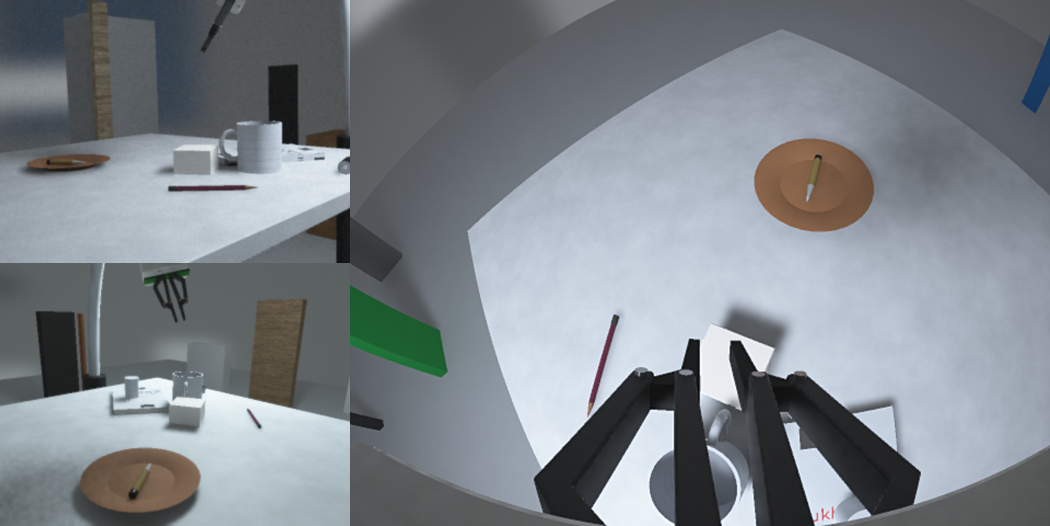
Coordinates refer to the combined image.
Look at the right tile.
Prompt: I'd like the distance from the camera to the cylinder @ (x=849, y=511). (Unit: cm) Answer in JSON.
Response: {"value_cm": 23.4}

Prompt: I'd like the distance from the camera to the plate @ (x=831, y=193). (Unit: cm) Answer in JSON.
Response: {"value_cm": 45.9}

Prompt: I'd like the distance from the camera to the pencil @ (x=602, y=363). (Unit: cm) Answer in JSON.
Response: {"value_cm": 41.3}

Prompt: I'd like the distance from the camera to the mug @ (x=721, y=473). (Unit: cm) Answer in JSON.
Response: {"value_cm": 32.6}

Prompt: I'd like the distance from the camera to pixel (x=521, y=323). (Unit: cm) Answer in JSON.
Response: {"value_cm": 48.0}

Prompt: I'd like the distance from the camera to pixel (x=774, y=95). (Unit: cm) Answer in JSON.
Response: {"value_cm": 59.3}

